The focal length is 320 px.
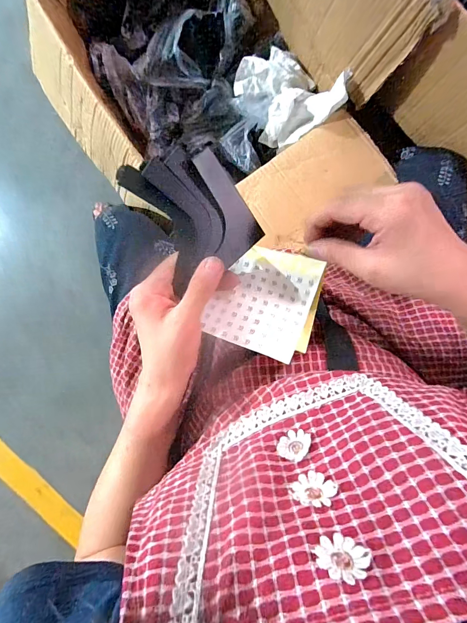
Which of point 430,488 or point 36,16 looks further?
point 36,16

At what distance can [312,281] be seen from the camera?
1.112 feet

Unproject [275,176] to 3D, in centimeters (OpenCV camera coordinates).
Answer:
(7.2, -23.2, 55.9)

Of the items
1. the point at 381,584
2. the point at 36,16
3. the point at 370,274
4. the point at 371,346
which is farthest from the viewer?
the point at 36,16

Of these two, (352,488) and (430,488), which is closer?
(430,488)

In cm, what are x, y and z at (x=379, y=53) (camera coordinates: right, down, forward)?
(21.6, -38.1, 48.1)

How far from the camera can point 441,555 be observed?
0.164 metres

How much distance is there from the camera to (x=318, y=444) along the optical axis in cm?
23.6

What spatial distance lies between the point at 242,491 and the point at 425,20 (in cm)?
57.5

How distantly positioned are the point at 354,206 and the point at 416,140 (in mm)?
450

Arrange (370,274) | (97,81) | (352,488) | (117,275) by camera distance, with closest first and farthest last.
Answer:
(352,488) → (370,274) → (117,275) → (97,81)

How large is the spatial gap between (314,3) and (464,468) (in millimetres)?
677

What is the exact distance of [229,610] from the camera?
0.527ft

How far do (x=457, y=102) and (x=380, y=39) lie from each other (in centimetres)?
14.6

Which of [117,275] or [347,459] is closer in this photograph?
[347,459]

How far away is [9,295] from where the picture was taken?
1065 millimetres

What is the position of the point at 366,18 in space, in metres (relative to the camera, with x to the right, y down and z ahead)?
(0.190, -0.420, 0.466)

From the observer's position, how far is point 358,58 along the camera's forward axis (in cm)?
50.8

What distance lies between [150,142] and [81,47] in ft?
0.704

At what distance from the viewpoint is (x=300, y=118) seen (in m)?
0.601

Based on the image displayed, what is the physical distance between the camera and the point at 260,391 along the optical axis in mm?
302

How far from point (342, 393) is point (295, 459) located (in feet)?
0.215

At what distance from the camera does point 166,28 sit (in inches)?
25.24
